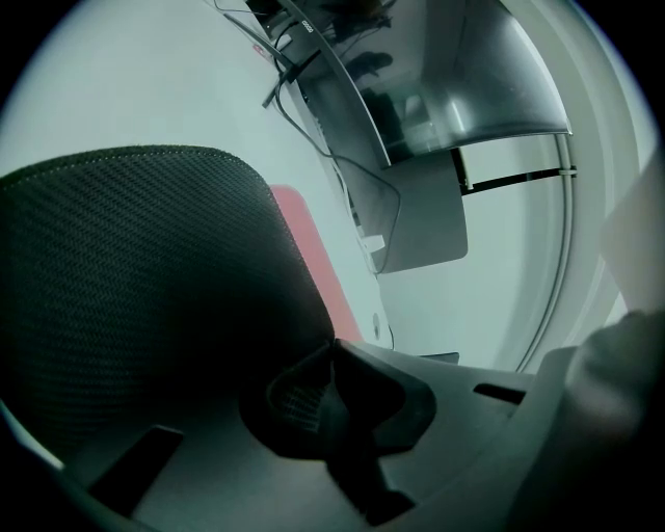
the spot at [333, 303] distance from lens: 20.9 cm
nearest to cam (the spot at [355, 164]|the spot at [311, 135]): the spot at [311, 135]
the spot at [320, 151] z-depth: 29.0 cm
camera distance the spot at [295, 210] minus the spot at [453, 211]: -11.1 cm
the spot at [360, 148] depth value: 29.4 cm
